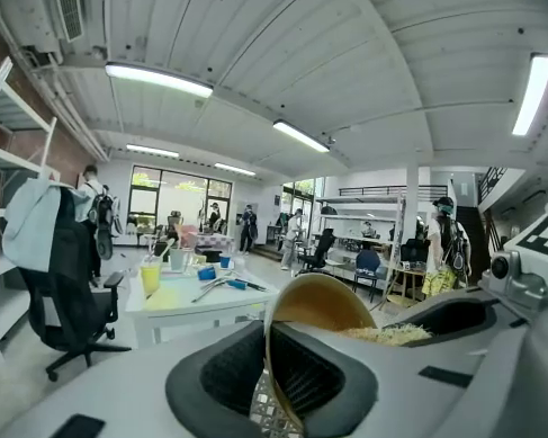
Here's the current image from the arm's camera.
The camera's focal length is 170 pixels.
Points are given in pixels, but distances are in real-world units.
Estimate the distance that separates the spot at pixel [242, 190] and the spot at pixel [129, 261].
3.48 meters or so.
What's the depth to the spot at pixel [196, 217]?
I'd say 4.82 meters.
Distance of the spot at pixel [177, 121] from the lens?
Its depth is about 2.78 meters.
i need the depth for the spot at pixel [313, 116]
Somewhere near 2.57 meters.
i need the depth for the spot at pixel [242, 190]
Roughly 5.03 meters from the viewpoint.
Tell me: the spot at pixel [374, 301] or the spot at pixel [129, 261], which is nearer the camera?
The nearer one is the spot at pixel [374, 301].
